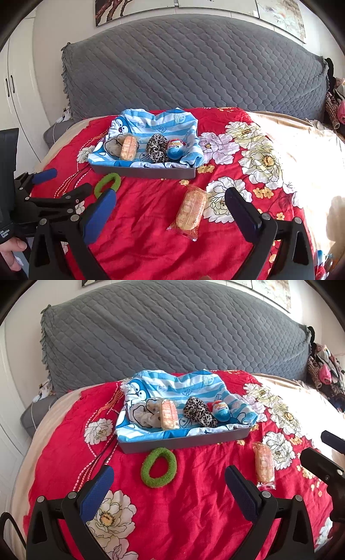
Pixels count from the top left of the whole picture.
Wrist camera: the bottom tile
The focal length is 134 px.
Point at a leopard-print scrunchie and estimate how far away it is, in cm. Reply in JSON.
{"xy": [198, 411], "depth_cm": 30.1}
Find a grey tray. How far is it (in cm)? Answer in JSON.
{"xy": [185, 442], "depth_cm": 27.7}
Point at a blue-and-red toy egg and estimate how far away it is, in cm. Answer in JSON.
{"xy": [220, 411], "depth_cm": 30.4}
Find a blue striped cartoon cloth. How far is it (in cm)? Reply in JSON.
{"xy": [172, 387], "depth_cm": 41.1}
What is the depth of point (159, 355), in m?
0.579
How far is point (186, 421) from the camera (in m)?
0.340
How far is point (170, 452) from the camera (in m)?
0.266
